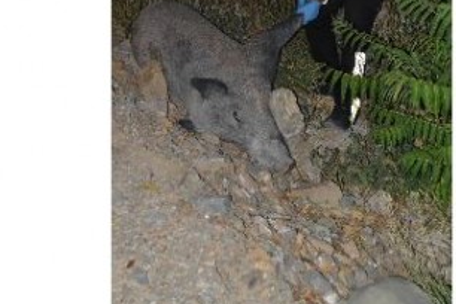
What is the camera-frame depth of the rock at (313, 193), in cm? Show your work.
Edges: (291, 190), (340, 203)
Real size parallel to the image plane ~ 17.8 cm
Apparent size = sqrt((340 - 291)**2 + (203 - 190)**2) = 51 px
Focal length ~ 1030 px
Depth = focal length * real size / apparent size = 1030 * 17.8 / 51 = 359.5 cm
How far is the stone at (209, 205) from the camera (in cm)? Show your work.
Edges: (193, 205), (230, 205)
Real size parallel to the image plane ~ 12.4 cm
Apparent size = 230 - 193 = 37 px
Depth = focal length * real size / apparent size = 1030 * 12.4 / 37 = 345.2 cm
